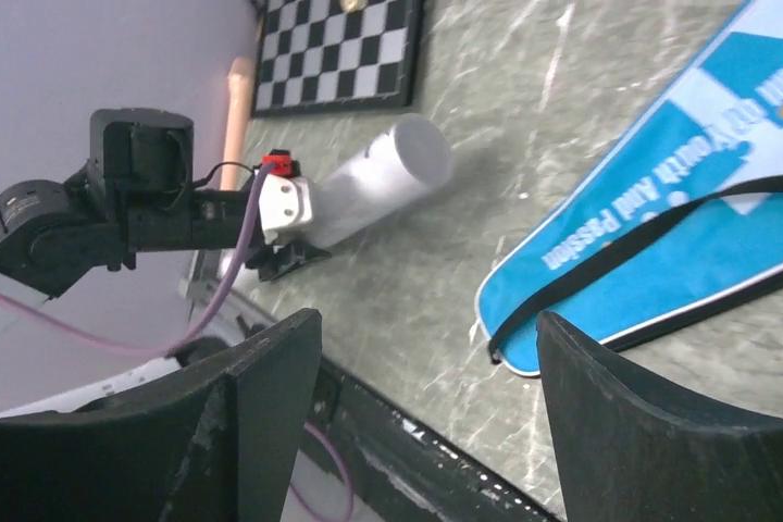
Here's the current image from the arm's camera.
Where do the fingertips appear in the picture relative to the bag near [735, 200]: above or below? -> below
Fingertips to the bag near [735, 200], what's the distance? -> approx. 0.282 metres
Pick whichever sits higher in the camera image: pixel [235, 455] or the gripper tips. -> the gripper tips
